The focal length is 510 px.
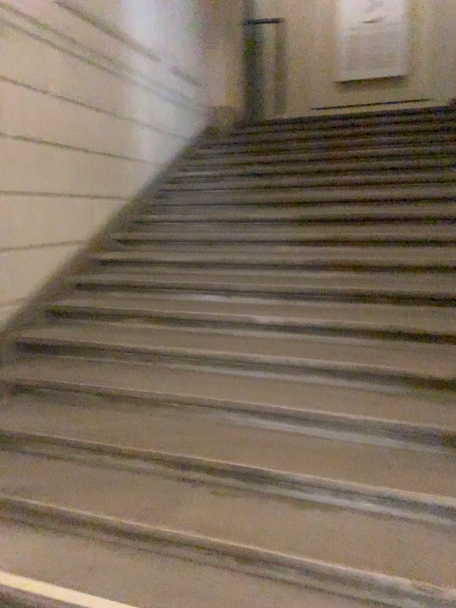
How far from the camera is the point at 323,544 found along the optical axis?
70.9 inches

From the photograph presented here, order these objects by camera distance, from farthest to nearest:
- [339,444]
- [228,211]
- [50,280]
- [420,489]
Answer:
1. [228,211]
2. [50,280]
3. [339,444]
4. [420,489]

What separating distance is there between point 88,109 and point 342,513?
134 inches

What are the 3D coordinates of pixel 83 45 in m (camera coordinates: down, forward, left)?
(-1.96, 3.88, 1.11)

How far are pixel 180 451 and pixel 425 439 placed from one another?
3.50ft

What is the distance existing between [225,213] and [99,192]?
1038 millimetres

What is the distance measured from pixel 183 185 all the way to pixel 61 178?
58.4 inches

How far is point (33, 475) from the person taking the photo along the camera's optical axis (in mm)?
2283

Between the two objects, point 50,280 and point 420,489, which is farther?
point 50,280

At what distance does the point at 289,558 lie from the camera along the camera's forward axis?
175 centimetres

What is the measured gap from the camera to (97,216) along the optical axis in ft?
13.5

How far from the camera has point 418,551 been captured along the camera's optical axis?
1.76 metres

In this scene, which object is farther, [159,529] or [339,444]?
[339,444]

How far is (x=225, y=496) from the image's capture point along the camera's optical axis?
2096 millimetres

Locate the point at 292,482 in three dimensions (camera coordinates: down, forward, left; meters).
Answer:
(0.73, 2.07, -0.26)

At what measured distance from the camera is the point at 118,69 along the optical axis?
4.39 m

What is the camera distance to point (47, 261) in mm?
3543

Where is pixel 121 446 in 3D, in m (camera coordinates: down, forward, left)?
(0.66, 2.34, 0.50)

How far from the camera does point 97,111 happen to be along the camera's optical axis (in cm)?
408

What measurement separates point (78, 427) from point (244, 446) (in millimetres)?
829

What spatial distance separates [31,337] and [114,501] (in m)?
1.28

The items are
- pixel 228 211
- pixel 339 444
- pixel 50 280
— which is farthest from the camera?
pixel 228 211
